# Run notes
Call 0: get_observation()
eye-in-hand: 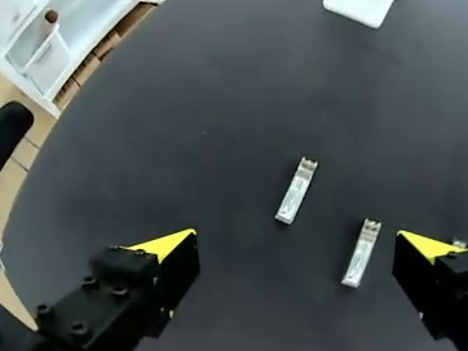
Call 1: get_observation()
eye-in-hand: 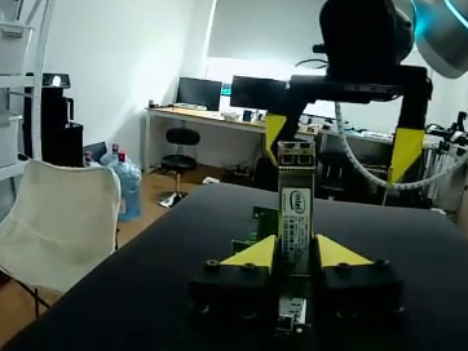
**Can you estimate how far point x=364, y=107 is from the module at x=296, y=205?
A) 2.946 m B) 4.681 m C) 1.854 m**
A

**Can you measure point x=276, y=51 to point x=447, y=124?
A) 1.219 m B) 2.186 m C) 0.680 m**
B

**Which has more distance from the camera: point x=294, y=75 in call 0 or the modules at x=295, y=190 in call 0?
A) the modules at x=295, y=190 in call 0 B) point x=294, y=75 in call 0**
B

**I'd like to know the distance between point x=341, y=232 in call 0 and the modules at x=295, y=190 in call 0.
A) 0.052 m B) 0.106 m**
A

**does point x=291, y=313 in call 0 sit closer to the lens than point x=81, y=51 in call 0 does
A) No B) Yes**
B

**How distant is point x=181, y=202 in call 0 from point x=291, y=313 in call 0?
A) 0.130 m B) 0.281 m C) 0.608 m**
A

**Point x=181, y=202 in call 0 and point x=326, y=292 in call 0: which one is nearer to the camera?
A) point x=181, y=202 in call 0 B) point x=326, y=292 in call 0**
B

